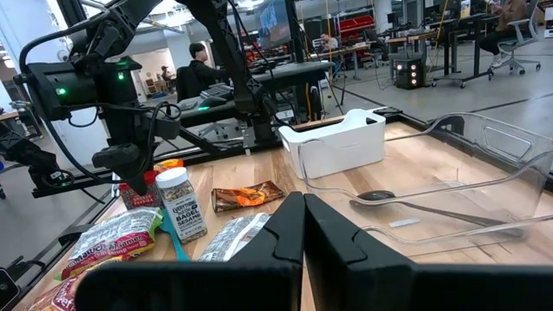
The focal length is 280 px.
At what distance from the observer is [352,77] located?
4.97 m

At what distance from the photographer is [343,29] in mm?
4584

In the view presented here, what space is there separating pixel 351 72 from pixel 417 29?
119.5cm

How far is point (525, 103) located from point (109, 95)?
3.76 meters

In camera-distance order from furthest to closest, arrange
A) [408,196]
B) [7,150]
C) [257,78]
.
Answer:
[257,78], [7,150], [408,196]

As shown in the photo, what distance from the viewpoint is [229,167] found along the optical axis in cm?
69.9

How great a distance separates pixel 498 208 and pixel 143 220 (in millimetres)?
499

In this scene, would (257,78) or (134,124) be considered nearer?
(134,124)

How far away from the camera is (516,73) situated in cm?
396.7

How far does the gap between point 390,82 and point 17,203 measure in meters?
5.46

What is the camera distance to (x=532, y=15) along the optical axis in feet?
11.28

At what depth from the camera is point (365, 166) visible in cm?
55.1

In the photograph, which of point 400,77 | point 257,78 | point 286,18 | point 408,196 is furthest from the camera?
point 400,77

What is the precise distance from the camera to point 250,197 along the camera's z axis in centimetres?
50.8

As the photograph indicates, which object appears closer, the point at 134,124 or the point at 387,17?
the point at 134,124

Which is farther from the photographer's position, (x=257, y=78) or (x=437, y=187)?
(x=257, y=78)

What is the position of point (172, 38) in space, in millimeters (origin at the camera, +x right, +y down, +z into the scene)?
(-1566, -1764, 4244)

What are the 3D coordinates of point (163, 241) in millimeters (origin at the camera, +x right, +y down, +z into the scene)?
(-179, 136, 442)

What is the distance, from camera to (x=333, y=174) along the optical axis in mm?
547

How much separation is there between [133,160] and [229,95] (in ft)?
3.13

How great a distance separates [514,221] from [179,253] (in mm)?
439

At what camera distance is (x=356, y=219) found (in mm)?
401

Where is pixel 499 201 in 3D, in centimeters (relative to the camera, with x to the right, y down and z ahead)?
(30.1, 6.3, 37.4)
